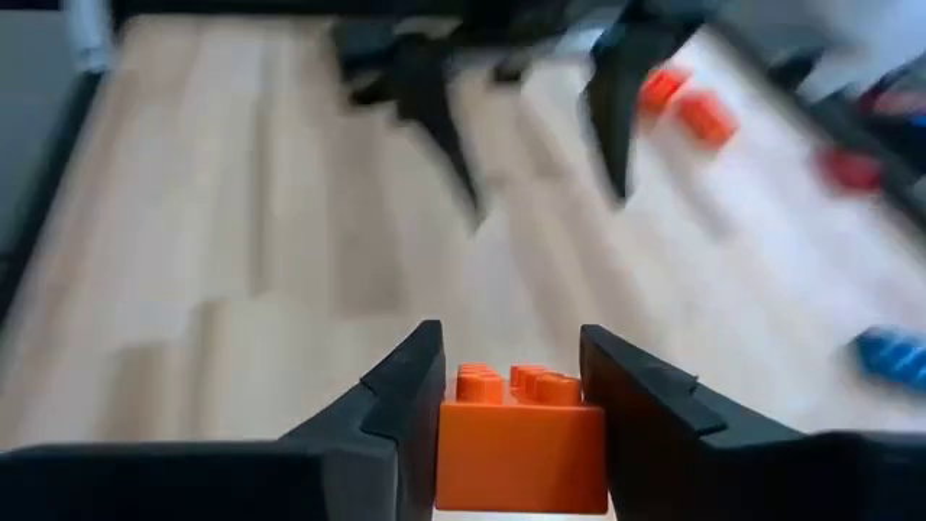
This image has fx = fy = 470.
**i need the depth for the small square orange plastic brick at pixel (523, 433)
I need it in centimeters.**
8.5 centimeters

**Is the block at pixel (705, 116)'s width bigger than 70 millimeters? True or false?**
false

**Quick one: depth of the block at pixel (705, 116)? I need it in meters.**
0.484 meters

